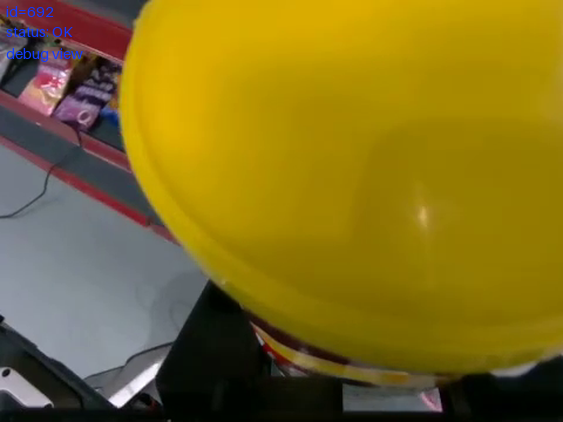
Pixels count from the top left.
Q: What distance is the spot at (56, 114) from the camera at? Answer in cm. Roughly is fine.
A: ~91 centimetres
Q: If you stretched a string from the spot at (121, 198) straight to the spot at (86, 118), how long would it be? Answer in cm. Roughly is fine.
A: ~44 centimetres
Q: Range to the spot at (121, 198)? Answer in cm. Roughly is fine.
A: ~128 centimetres
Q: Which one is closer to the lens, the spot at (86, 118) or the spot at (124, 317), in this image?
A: the spot at (86, 118)
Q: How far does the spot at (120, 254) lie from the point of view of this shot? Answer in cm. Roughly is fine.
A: ~132 centimetres
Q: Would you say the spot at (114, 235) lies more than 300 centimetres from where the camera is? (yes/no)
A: no
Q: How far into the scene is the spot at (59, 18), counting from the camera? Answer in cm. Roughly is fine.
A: ~42 centimetres
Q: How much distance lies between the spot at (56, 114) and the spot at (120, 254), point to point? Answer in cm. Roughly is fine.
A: ~56 centimetres
